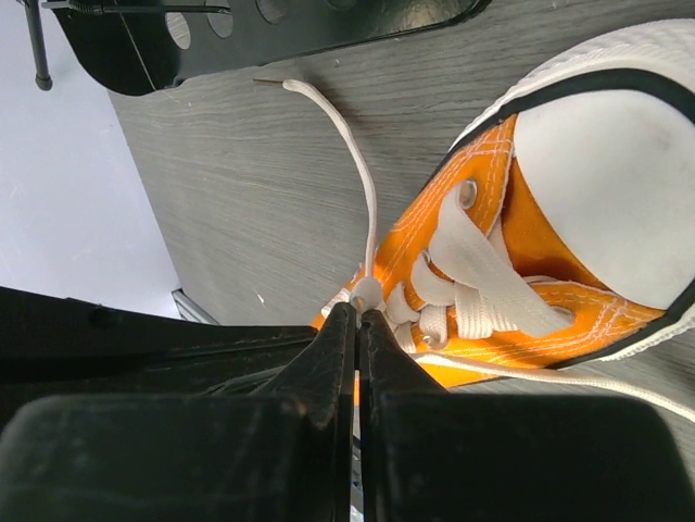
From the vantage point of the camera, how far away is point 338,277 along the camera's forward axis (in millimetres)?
322

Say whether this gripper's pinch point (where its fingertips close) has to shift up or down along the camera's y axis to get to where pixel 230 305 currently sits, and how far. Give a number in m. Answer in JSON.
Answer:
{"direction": "down", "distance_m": 0.034}

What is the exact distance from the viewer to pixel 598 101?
4.01 inches

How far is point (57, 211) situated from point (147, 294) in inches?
7.28

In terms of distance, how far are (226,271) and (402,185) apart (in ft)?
1.080

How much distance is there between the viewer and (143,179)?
2.100ft

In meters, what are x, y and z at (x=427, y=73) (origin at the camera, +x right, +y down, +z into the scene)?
(0.033, -0.077, 0.190)

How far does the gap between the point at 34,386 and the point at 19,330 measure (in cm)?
1.7

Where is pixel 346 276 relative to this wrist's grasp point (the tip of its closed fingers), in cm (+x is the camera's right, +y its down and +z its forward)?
(-0.4, -0.7, 16.2)

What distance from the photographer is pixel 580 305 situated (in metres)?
0.128

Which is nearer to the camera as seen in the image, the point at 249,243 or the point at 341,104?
the point at 341,104

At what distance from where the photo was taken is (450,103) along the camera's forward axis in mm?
188

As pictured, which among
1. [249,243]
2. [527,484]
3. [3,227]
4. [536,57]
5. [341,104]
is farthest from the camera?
[3,227]

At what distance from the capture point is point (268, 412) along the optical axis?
3.4 centimetres

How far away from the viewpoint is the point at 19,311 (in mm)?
139

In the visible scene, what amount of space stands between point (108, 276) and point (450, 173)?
72.8 centimetres

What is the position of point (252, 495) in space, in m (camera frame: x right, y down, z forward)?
(-0.006, 0.015, 0.031)

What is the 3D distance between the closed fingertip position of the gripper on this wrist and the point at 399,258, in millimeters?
32

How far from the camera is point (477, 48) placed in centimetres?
16.8

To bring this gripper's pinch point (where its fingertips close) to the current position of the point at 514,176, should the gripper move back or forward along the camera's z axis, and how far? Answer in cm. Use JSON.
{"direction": "back", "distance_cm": 2.5}

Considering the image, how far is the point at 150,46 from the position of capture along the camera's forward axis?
0.299 meters

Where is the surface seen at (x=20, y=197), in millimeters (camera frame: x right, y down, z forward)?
(-447, -87, 657)

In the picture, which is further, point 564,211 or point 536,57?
point 536,57

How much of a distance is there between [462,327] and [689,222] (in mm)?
76

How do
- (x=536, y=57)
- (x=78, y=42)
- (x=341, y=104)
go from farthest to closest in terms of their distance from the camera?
(x=78, y=42) > (x=341, y=104) > (x=536, y=57)

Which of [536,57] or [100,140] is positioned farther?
[100,140]

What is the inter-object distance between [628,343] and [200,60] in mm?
257
